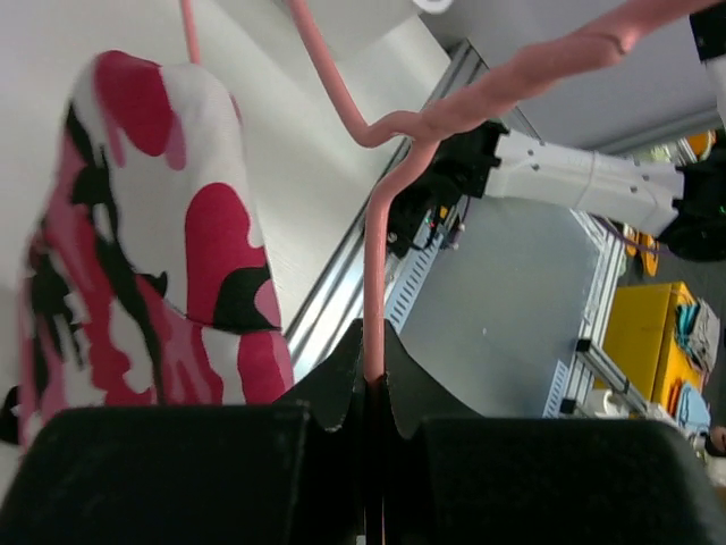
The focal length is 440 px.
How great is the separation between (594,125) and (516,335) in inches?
14.82

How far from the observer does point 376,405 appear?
0.308ft

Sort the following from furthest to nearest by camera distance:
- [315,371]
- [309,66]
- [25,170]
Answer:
[309,66] → [25,170] → [315,371]

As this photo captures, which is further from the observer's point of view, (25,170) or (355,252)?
(355,252)

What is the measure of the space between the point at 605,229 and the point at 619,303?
5.529 ft

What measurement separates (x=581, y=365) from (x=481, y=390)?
11.70 inches

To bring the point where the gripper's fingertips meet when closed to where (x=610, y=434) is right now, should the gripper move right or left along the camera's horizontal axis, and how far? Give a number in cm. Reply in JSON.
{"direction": "right", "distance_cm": 1.7}

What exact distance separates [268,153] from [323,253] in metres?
0.130

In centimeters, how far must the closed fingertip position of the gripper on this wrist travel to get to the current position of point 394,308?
43.2

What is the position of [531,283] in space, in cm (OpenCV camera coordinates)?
(28.5, 1.8, 77.5)

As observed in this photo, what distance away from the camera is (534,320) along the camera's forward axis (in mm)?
770

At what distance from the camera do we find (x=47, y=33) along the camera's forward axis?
381mm

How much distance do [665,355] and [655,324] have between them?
20.3cm

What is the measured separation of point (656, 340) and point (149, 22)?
2356 millimetres

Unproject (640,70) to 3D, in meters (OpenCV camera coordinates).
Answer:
(0.394, -0.293, 0.636)

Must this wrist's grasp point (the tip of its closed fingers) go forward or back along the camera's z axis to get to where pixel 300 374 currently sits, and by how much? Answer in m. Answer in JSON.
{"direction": "forward", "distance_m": 0.340}

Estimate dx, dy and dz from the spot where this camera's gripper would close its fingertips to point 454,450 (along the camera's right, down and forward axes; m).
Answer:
(0.005, -0.006, -0.117)

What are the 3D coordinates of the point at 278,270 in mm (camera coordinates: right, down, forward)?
(-100, -3, 491)

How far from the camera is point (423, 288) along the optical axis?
24.24 inches

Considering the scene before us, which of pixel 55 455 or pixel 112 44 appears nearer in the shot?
pixel 55 455

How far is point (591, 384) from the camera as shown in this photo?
0.863 metres

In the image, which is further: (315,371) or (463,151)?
(463,151)

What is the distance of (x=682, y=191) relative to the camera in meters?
0.456

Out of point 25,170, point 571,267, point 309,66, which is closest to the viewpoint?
point 25,170

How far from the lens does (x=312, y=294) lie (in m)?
0.512

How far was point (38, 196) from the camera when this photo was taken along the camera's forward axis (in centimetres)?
36.4

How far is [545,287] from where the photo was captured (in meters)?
0.798
